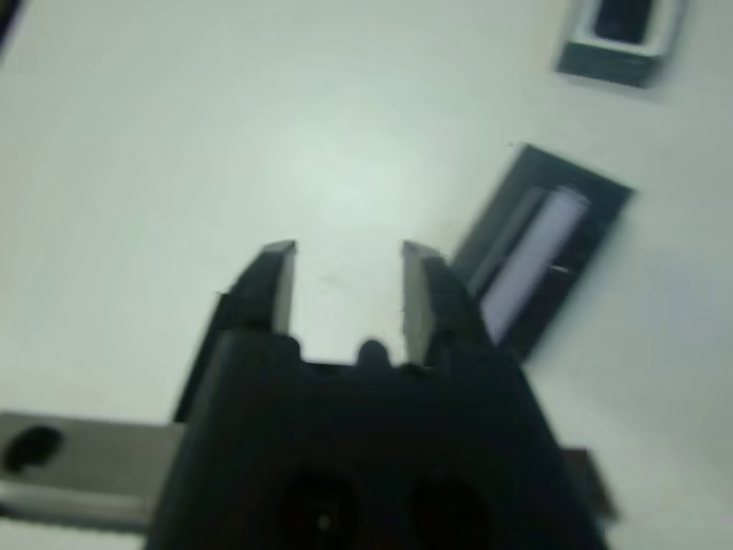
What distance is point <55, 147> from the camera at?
It's about 323 millimetres away.
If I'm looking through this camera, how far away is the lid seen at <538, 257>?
Looks like 161 millimetres.
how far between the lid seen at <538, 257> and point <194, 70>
approx 293 millimetres
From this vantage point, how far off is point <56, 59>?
341 millimetres.
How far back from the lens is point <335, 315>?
Approximately 214 millimetres.
